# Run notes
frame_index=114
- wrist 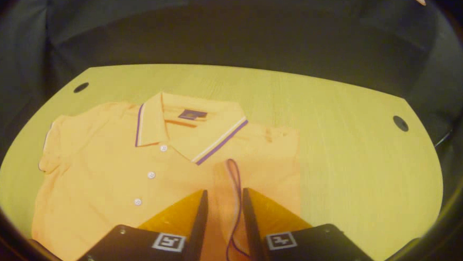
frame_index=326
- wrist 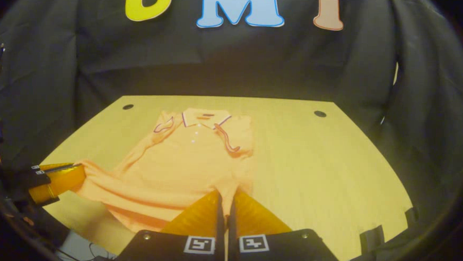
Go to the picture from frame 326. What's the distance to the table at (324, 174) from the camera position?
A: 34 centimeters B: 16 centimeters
A: 34 centimeters
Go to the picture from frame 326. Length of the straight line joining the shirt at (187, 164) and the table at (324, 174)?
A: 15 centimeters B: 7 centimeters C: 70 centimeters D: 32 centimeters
D: 32 centimeters
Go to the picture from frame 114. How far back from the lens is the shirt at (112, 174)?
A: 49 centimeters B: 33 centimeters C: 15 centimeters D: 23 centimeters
C: 15 centimeters
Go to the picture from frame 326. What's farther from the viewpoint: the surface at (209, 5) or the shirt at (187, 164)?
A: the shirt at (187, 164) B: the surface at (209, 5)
B: the surface at (209, 5)
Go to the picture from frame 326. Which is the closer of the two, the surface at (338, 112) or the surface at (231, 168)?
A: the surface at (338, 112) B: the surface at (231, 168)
B: the surface at (231, 168)
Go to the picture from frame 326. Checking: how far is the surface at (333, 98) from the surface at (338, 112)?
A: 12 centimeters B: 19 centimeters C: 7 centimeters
A: 12 centimeters
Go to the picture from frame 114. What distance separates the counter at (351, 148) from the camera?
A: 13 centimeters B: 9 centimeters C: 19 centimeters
C: 19 centimeters
